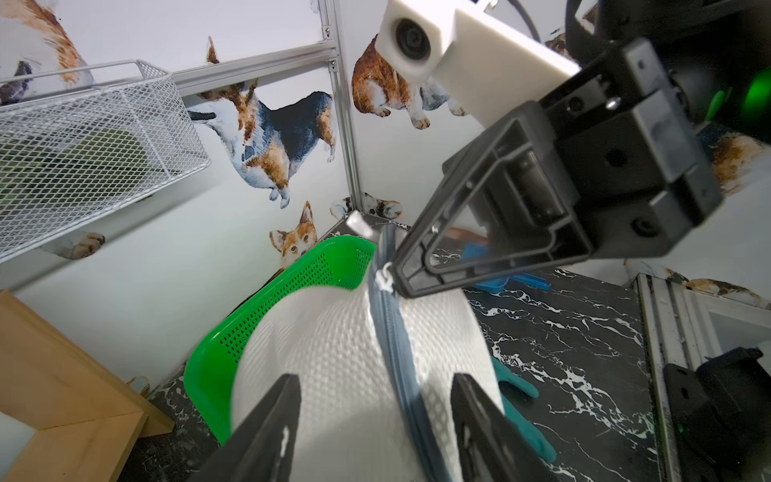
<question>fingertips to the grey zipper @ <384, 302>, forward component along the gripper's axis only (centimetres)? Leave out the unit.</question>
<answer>2.8</answer>
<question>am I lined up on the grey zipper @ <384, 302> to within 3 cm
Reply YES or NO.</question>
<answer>YES</answer>
